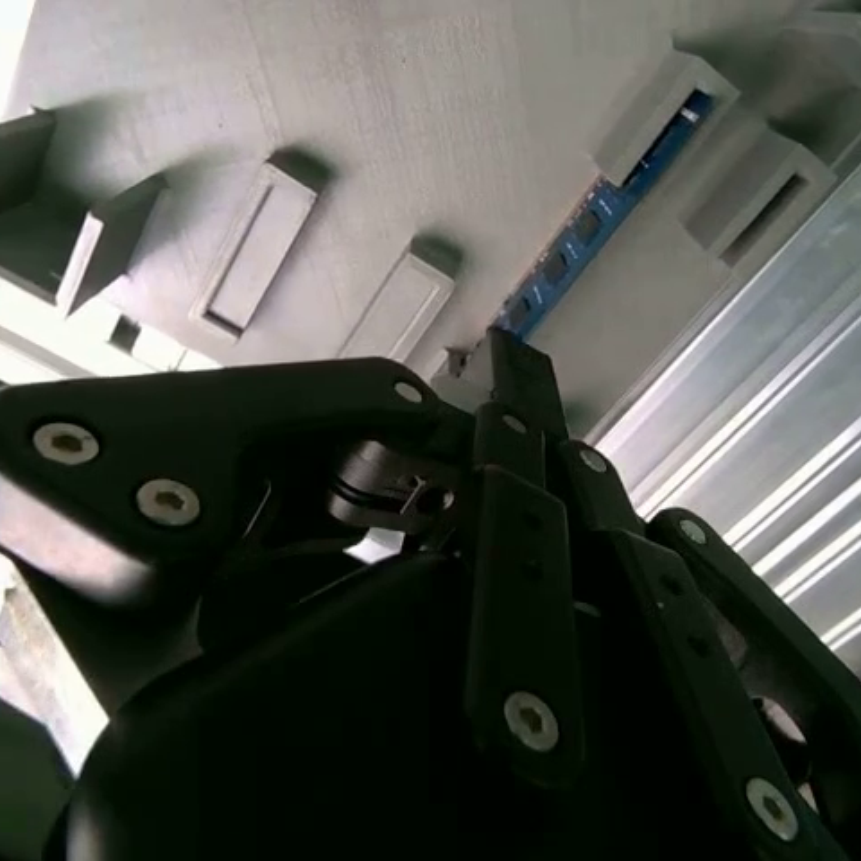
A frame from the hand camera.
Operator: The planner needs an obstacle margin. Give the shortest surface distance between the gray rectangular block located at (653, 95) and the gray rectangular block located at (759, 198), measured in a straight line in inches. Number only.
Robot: 0.8
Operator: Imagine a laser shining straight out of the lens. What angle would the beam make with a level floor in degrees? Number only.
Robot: 57
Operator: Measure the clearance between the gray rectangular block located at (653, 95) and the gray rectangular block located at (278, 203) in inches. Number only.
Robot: 3.0
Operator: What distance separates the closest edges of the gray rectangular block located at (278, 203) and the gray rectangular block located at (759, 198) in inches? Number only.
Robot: 4.2
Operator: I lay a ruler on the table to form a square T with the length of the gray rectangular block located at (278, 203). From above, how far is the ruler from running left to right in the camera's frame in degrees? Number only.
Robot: 29
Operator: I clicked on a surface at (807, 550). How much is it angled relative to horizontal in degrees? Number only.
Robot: 1
